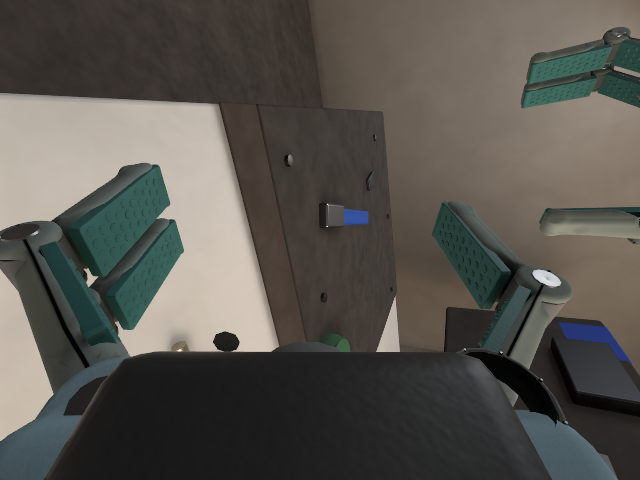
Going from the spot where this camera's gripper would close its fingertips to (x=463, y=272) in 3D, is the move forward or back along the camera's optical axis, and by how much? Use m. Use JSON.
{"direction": "back", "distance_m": 0.021}

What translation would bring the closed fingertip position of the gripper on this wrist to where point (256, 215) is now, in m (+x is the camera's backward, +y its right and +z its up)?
(-0.197, -0.067, 0.016)

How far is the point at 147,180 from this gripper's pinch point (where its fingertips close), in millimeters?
65

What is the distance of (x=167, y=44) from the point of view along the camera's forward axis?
3.472 ft

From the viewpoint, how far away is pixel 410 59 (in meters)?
1.943

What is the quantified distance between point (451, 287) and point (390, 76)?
5.621 ft

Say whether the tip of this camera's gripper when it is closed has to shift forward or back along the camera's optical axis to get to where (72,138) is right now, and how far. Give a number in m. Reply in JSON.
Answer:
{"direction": "forward", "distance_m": 0.044}

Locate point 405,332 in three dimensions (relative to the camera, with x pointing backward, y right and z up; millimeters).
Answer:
(-2757, 823, -890)

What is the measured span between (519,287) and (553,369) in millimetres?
1753

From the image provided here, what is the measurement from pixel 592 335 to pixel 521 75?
5.047 feet

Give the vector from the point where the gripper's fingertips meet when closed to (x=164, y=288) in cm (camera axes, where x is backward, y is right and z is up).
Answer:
(-10.0, -12.0, -5.1)

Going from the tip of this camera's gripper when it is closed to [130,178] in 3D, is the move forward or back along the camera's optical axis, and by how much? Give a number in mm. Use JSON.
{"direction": "back", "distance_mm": 30}

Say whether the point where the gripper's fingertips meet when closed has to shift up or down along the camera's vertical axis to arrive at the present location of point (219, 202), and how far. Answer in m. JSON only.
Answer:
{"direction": "up", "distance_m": 0.026}

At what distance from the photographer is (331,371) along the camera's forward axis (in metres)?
0.022

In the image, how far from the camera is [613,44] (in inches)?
8.20

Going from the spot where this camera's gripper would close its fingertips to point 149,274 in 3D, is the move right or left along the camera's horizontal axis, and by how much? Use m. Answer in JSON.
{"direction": "left", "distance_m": 0.061}

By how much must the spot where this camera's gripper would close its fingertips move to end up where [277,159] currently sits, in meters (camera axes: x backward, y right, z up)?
(-0.232, -0.048, 0.091)

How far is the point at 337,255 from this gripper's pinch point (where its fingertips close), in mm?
419

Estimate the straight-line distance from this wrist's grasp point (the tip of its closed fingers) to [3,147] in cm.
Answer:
16.4

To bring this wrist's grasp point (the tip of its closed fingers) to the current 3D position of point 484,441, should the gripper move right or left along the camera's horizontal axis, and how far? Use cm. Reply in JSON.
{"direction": "right", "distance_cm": 1.6}
